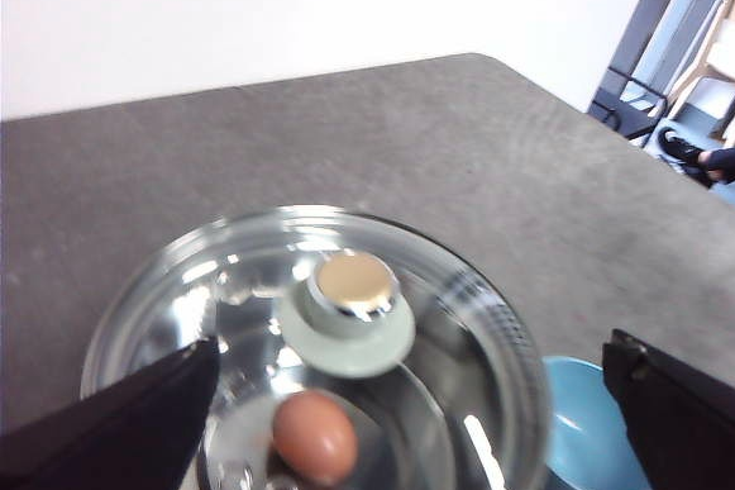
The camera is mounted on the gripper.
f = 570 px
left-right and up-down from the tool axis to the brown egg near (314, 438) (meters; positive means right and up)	(-0.06, -0.16)
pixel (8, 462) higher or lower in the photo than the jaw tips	lower
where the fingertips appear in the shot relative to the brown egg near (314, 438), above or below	above
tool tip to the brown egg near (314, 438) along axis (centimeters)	16
